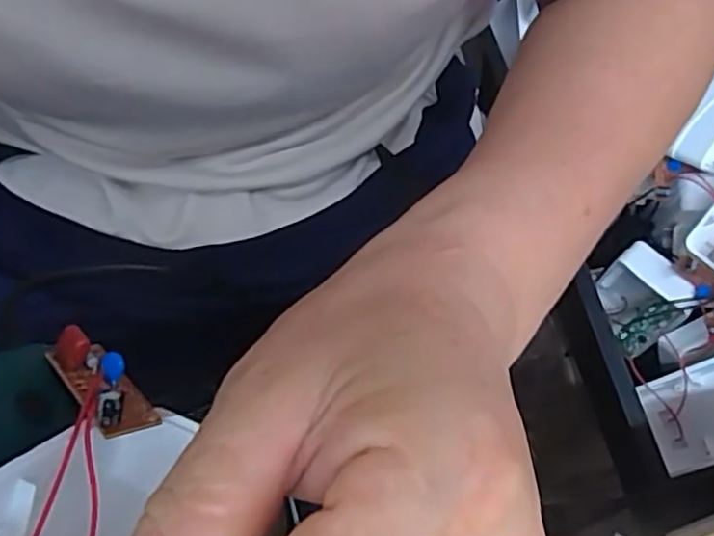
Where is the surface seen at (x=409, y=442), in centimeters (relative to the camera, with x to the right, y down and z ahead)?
(0.9, 2.8, 11.2)

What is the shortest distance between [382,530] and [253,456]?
3.1 centimetres

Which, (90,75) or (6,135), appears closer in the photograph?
(90,75)

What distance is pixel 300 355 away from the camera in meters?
0.13

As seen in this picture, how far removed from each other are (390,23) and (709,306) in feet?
0.99

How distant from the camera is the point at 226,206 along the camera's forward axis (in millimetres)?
336

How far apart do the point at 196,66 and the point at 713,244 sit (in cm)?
35.2

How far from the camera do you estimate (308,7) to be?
22.2 centimetres

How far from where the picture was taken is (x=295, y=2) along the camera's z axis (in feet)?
0.72

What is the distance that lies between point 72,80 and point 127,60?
2.3 cm

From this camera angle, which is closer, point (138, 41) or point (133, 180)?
point (138, 41)

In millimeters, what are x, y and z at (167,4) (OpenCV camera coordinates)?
(-60, -84, 217)

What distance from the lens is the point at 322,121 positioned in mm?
304

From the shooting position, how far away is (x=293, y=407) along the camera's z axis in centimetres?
12.9

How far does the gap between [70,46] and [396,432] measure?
181 millimetres

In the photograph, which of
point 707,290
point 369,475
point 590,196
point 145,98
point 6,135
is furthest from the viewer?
point 707,290

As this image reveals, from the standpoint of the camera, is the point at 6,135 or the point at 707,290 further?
the point at 707,290

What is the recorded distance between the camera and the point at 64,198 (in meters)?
0.34

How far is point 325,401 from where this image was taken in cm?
12.9

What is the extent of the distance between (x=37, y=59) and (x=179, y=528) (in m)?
0.17

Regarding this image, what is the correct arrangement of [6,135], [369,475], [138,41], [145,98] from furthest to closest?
1. [6,135]
2. [145,98]
3. [138,41]
4. [369,475]

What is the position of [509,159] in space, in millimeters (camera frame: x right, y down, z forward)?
(44, -31, 192)

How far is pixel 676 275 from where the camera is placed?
423 mm
